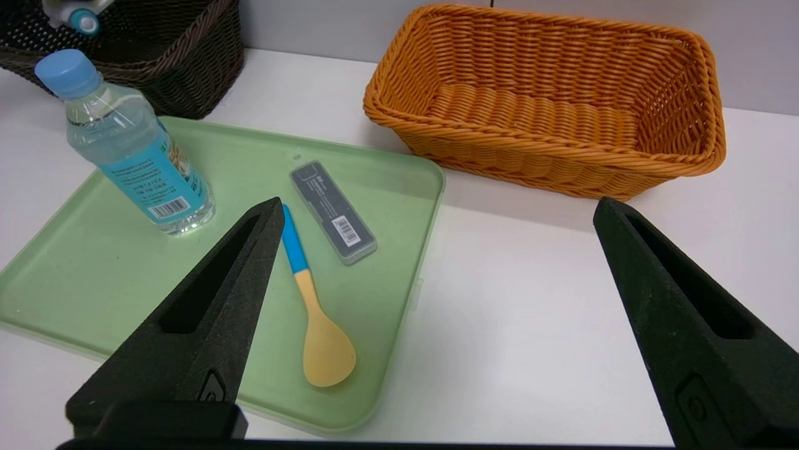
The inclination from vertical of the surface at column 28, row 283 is 90°.
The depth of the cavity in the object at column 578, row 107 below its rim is 7.8 centimetres.
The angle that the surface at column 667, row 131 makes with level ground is 75°.
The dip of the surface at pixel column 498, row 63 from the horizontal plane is 76°.
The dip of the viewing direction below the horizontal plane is 55°.
